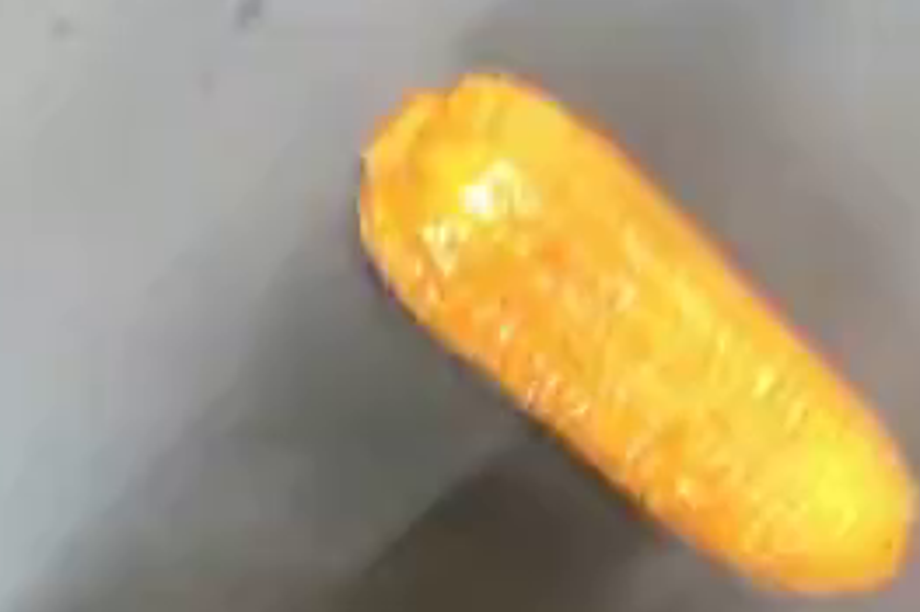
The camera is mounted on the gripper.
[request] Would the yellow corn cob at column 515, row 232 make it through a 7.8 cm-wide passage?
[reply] yes
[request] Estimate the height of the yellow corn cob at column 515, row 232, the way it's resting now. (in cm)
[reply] 4.4
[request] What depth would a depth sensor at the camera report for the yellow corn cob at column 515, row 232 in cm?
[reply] 22.6
